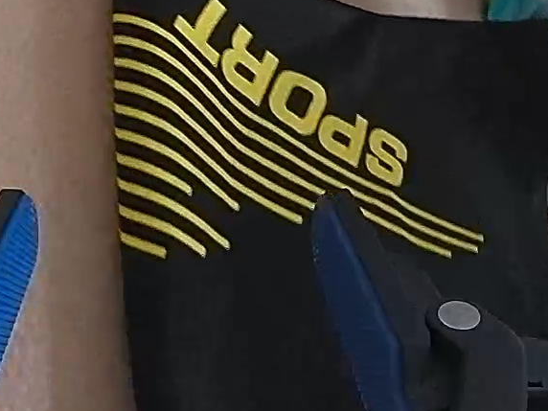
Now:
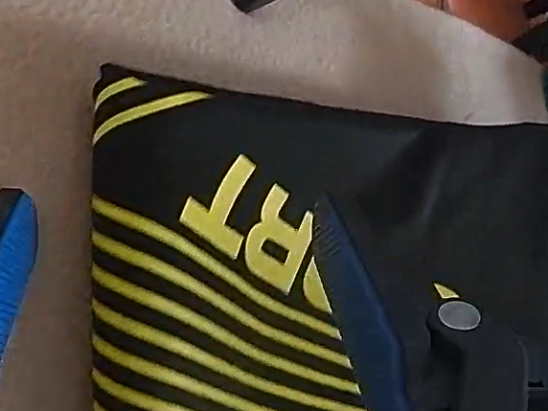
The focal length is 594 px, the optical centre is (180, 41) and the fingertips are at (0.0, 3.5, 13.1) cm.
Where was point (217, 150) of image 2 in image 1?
out of view
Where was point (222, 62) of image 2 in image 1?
out of view
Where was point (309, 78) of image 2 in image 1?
out of view
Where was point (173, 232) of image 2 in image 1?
[170, 34]
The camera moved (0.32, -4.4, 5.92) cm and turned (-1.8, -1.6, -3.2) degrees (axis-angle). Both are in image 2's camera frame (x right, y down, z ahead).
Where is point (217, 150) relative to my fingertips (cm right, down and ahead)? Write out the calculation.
In image 1: out of view, so can't triangulate
Estimated depth ≈ 13.1 cm
Right of the camera = (x - centre x) × depth / focal length = (217 - 180) × 13.1 / 594 = 0.8 cm
Down from the camera = (y - centre y) × depth / focal length = (150 - 41) × 13.1 / 594 = 2.4 cm
From the fingertips = (right, down, depth) - fingertips = (0.8, 2.4, 13.1) - (0.0, 3.5, 13.1) = (0.8, -1.1, 0.0) cm
Between the fingers? maybe
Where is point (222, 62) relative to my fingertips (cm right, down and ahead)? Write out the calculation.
In image 1: out of view, so can't triangulate
Estimated depth ≈ 14.8 cm
Right of the camera = (x - centre x) × depth / focal length = (222 - 180) × 14.8 / 594 = 1.0 cm
Down from the camera = (y - centre y) × depth / focal length = (62 - 41) × 14.8 / 594 = 0.5 cm
From the fingertips = (right, down, depth) - fingertips = (1.0, 0.5, 14.8) - (0.0, 3.5, 13.1) = (1.0, -3.0, 1.7) cm
Between the fingers? no
